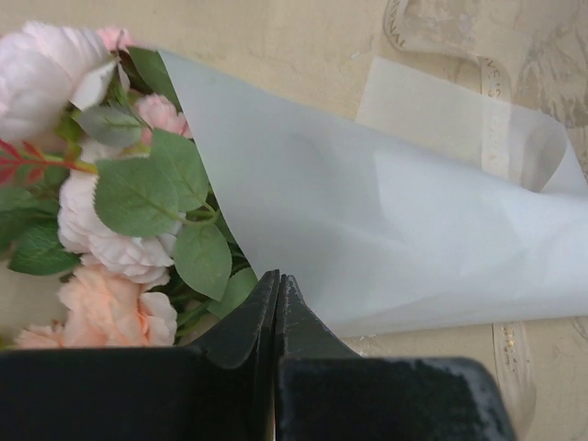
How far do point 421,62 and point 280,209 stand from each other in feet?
0.671

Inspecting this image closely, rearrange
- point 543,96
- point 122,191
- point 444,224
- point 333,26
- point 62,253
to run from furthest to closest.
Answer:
point 543,96
point 333,26
point 444,224
point 62,253
point 122,191

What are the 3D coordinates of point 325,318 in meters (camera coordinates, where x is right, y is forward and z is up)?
(0.015, 0.206, -0.054)

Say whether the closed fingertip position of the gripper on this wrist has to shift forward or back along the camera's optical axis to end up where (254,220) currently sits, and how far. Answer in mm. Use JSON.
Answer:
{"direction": "forward", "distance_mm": 39}

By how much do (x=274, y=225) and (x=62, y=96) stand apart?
0.110 meters

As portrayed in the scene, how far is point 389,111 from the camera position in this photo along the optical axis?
288mm

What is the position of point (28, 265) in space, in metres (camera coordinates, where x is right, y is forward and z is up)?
(-0.136, 0.178, -0.021)

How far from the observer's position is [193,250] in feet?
0.614

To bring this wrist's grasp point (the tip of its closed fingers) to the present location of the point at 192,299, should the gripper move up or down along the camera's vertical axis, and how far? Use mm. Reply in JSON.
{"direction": "down", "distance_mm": 19}

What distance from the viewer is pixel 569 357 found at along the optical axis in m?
0.276

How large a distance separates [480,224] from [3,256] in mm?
293

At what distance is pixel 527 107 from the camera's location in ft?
1.016

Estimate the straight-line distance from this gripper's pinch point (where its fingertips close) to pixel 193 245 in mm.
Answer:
63

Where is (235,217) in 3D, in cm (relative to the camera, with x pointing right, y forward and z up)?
(-3.3, 18.6, 0.3)

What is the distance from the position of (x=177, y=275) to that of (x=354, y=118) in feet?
0.584

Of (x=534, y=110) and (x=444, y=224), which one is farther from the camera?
(x=534, y=110)

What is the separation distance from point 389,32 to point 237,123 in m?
0.186

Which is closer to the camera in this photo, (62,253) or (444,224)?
(62,253)

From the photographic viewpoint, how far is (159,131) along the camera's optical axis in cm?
16.7

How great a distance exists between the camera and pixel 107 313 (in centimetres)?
16.8

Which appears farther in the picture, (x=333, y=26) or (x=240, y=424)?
(x=333, y=26)

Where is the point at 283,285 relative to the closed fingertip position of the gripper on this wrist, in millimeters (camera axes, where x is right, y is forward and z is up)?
(2, -20, 2)

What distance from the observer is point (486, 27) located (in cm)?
31.8

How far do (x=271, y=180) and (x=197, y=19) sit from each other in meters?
0.172

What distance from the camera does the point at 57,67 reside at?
0.149 metres

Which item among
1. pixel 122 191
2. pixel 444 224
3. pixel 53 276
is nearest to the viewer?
pixel 122 191

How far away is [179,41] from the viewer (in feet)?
0.886
